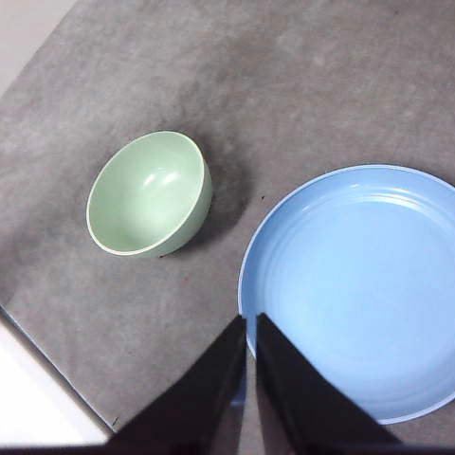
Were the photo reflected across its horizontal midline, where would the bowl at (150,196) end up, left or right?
left
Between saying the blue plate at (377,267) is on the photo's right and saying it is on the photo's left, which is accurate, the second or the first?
the first
